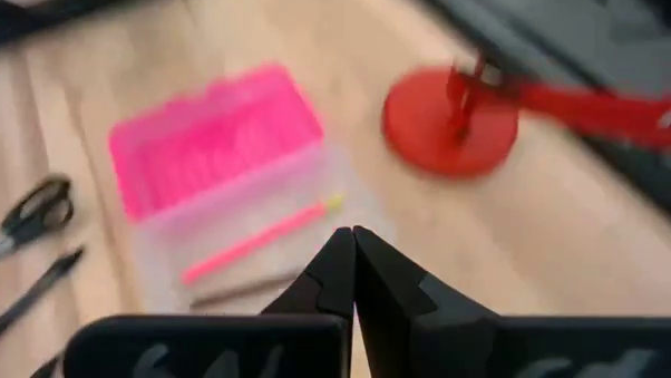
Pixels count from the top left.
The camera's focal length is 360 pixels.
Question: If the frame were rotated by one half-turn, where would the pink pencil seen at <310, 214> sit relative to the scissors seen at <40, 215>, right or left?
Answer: left

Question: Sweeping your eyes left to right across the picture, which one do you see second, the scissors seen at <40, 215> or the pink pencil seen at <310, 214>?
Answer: the pink pencil

